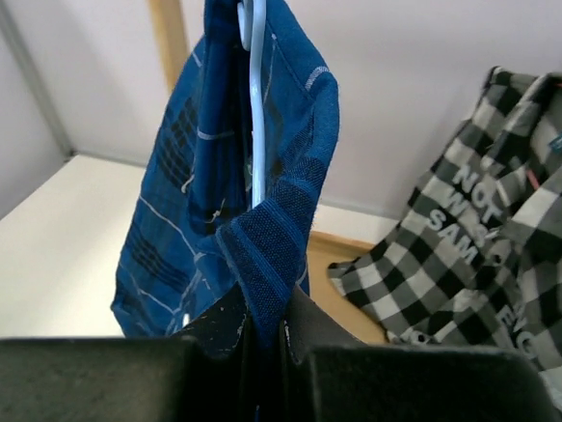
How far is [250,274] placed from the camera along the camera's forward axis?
0.319ft

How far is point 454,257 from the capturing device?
2.043 feet

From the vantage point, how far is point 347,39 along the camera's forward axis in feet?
2.263

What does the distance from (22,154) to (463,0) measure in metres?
1.086

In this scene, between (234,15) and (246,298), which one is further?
(234,15)

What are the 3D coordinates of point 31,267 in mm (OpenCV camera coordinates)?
(-537, 122, 796)

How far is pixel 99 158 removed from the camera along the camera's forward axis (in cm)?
108.3

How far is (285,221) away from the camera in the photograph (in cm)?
9.9

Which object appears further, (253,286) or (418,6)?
(418,6)

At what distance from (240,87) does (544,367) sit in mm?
426

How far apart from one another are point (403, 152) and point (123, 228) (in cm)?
65.6

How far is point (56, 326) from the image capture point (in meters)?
0.695

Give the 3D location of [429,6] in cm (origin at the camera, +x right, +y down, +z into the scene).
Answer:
(24.3, -33.5, 61.7)

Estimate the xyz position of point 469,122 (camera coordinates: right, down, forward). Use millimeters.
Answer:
(279, -131, 557)

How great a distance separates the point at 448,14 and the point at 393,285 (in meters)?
0.470

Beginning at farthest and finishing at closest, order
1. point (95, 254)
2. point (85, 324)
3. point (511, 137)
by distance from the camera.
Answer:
1. point (95, 254)
2. point (85, 324)
3. point (511, 137)

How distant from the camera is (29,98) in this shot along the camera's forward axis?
98.5 cm

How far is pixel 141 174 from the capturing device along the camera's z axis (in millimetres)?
1026

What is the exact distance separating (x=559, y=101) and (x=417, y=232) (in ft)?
1.017

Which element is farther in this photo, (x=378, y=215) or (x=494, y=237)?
(x=378, y=215)

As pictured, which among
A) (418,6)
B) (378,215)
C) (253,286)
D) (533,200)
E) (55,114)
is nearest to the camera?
(253,286)

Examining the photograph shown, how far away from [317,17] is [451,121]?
0.321 metres

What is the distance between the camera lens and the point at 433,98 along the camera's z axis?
0.714m
